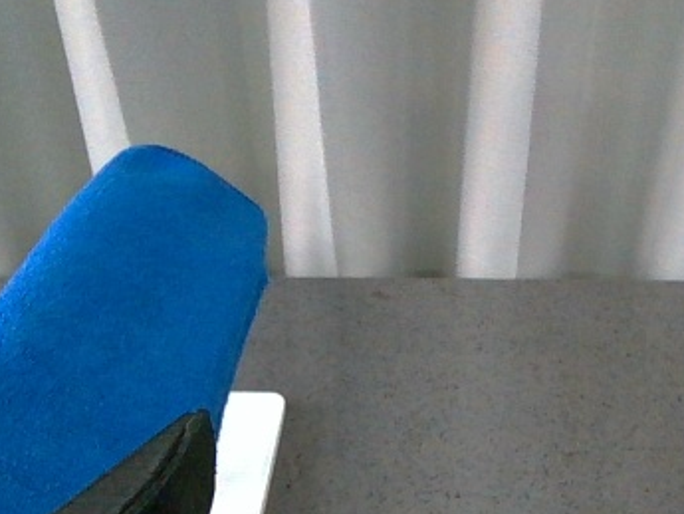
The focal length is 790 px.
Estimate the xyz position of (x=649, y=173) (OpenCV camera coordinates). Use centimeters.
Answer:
(25.5, -7.0, 63.2)

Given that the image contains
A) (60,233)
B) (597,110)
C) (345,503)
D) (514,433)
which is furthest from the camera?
(597,110)

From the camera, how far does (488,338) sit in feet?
1.90

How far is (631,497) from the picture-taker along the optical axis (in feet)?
1.43

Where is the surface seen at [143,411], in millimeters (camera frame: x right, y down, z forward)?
(-76, 60, 319)

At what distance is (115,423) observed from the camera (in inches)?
12.14

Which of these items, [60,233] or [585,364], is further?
[585,364]

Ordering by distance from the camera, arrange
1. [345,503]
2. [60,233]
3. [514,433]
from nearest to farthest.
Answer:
[60,233] → [345,503] → [514,433]

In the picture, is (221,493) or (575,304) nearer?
(221,493)

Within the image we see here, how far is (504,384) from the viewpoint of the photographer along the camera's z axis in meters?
0.53

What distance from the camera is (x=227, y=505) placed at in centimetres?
44.2

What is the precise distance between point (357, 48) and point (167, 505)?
1.675 ft

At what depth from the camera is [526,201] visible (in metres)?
0.62

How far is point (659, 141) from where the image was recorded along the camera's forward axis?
615 mm

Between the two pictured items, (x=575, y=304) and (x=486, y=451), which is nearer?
(x=486, y=451)

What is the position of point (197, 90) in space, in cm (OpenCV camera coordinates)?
(-10.7, -12.5, 61.9)

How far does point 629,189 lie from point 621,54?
4.73 inches

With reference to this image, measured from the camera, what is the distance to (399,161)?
635mm

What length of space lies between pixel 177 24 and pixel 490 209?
0.27 meters

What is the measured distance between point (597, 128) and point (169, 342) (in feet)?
1.32

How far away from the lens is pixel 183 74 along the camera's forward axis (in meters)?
0.60

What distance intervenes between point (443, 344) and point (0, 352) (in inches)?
13.24

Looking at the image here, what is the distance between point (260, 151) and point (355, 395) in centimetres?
22.8
